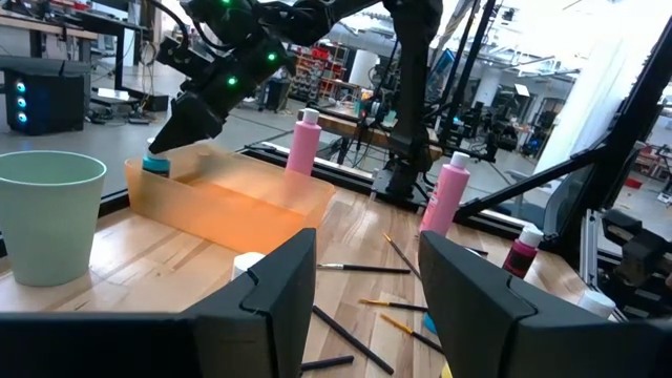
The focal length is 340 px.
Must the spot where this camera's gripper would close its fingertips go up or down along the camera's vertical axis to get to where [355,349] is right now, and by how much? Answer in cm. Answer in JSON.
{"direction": "down", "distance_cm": 13.7}

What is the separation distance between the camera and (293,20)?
43.5 cm

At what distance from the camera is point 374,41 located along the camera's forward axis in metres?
3.980

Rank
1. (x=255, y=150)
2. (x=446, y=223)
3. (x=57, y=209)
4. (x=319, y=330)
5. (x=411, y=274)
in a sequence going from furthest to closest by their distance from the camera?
1. (x=255, y=150)
2. (x=446, y=223)
3. (x=411, y=274)
4. (x=319, y=330)
5. (x=57, y=209)

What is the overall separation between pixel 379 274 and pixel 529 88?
4174 mm

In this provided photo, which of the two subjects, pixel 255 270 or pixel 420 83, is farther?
pixel 420 83

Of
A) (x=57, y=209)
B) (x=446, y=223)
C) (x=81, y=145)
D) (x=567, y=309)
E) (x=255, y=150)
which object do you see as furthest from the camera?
(x=81, y=145)

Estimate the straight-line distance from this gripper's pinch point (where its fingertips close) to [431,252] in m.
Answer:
0.022

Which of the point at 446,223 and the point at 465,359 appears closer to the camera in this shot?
the point at 465,359

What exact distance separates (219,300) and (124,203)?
1.635 ft

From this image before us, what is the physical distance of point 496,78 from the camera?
3909mm

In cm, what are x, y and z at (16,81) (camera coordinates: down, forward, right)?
(-83.9, 254.9, -243.8)

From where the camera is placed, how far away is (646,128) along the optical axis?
66.4 centimetres

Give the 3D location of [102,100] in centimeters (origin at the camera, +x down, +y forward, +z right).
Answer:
(-88.2, 322.3, -226.2)

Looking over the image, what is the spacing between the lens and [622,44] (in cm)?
299.1

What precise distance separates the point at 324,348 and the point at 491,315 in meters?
0.293

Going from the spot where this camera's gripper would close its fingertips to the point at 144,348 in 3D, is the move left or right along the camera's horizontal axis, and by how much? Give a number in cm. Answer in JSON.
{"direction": "left", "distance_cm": 3.0}

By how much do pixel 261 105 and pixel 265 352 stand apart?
4606 millimetres

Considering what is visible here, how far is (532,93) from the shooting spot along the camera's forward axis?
3.837 m

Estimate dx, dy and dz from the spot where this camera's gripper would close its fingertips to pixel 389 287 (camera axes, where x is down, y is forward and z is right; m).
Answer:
(0.107, 0.341, 0.057)

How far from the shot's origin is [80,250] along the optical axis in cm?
32.0

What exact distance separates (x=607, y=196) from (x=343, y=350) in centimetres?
71.0

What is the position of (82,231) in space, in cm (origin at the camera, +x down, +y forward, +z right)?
(3.7, 31.3, -23.8)

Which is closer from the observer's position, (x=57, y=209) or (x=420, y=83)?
(x=57, y=209)

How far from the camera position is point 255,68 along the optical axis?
42.2 centimetres

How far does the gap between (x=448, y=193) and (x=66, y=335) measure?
23.33 inches

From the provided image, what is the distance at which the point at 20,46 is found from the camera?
2.839 metres
